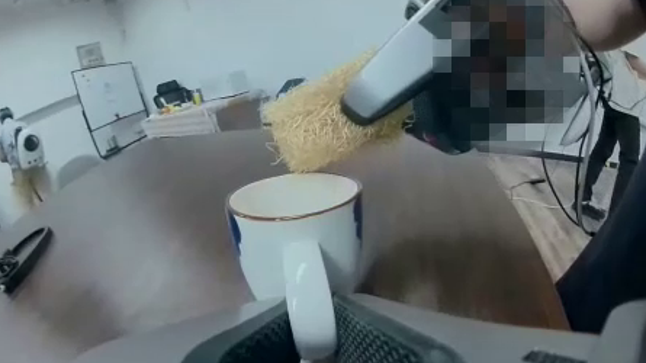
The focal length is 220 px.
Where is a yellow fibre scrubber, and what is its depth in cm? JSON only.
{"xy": [314, 134], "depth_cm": 11.6}
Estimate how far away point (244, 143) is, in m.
0.564
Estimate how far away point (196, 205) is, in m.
0.320
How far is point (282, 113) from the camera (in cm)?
11.7
